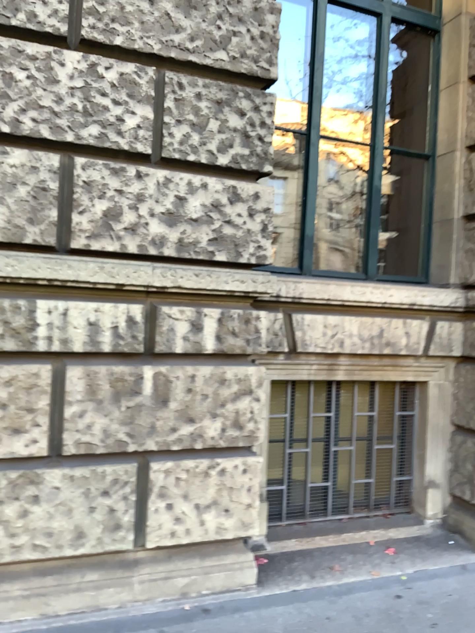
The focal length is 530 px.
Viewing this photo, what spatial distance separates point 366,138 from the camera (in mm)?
3984

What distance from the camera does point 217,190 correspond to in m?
2.87

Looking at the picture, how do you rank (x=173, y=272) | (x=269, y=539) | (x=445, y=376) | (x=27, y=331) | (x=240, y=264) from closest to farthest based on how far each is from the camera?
1. (x=27, y=331)
2. (x=173, y=272)
3. (x=240, y=264)
4. (x=269, y=539)
5. (x=445, y=376)

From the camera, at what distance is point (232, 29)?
2.87m

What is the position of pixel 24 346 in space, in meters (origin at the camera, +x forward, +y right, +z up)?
(2.54, -1.02, -0.18)

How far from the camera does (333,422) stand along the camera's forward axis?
3729mm

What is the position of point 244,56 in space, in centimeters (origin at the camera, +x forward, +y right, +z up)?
(289, 5, 138)

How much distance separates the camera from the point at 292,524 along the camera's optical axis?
3.57m

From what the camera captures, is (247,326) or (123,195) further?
(247,326)

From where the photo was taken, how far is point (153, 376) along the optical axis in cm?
275

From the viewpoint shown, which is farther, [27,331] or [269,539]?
[269,539]

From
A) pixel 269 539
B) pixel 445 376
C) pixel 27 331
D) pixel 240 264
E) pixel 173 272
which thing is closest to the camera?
pixel 27 331

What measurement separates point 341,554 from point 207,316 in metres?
1.79

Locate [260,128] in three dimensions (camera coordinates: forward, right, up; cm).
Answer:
(295, 13, 101)

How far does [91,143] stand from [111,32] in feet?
1.86

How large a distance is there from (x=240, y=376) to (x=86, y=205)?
1199 mm

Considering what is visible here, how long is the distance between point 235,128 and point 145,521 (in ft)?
7.06

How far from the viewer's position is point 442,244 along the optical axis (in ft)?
13.0

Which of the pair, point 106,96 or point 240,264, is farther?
point 240,264

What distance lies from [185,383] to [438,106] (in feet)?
9.42

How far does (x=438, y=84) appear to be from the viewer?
398 centimetres

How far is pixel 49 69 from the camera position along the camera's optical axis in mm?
2549

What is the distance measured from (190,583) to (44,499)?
903 mm
